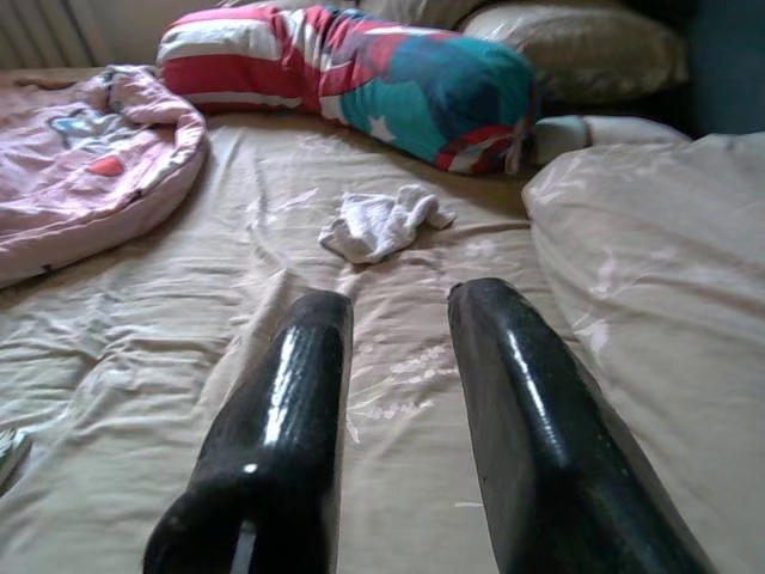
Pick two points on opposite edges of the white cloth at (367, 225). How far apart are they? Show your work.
Real size ≈ 18.0 cm
Edge pixels: (326, 247), (431, 192)
Size in pixels = √((431 − 326)² + (247 − 192)²) = 119 px
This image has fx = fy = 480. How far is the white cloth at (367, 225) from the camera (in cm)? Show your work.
Distance from the camera = focal length × real size / size in pixels = 480 × 18.0 / 119 = 72.6 cm
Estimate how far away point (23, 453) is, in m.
0.461
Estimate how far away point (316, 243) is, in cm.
71.2
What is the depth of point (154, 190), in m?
0.742
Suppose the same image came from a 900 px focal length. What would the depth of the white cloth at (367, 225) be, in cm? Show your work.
Distance from the camera = focal length × real size / size in pixels = 900 × 18.0 / 119 = 136.1 cm
